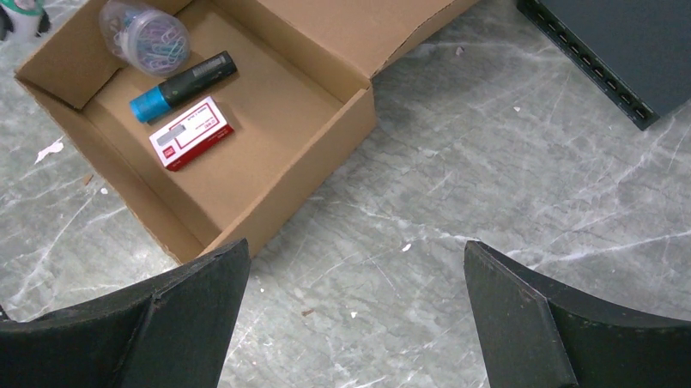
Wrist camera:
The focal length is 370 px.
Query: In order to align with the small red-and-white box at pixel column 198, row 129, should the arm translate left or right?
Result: Left.
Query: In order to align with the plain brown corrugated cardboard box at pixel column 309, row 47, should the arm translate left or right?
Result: Left.
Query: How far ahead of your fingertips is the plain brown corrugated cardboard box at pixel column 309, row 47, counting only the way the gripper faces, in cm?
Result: 21.6 centimeters.
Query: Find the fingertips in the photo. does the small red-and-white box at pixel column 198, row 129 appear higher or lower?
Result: Higher.
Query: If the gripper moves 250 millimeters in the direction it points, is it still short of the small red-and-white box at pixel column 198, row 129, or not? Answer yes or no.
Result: No.
